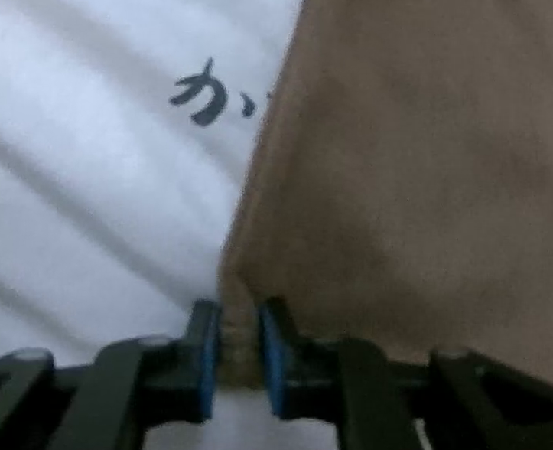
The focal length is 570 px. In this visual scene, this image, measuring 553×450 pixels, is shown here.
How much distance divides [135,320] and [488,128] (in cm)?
10.9

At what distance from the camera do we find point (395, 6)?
0.142 metres

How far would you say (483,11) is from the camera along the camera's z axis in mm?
149

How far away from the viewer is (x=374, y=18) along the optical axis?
0.141 m

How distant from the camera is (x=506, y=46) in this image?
0.500 ft

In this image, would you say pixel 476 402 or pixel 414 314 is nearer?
pixel 476 402

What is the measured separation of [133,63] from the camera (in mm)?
125

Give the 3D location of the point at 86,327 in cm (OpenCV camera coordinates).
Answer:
(-4.6, 2.6, 13.2)

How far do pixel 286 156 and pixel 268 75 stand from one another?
20 millimetres

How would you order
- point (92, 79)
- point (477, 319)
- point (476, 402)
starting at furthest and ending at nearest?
1. point (477, 319)
2. point (92, 79)
3. point (476, 402)

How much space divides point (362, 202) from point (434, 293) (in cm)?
3.6

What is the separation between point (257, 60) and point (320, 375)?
3.04 inches

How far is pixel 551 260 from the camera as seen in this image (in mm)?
167

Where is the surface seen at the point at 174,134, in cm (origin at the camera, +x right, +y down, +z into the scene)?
(-2.4, -2.1, 12.9)

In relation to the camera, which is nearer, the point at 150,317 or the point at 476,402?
the point at 476,402

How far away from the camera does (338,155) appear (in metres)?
0.141

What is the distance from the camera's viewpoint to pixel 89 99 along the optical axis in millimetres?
123

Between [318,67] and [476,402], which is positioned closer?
[476,402]

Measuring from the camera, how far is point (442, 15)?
0.146m

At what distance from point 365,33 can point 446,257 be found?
0.066 metres

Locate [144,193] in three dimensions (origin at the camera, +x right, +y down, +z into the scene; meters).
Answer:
(-0.030, -0.007, 0.129)

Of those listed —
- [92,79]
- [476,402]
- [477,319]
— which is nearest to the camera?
[476,402]

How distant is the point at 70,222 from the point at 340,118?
71mm
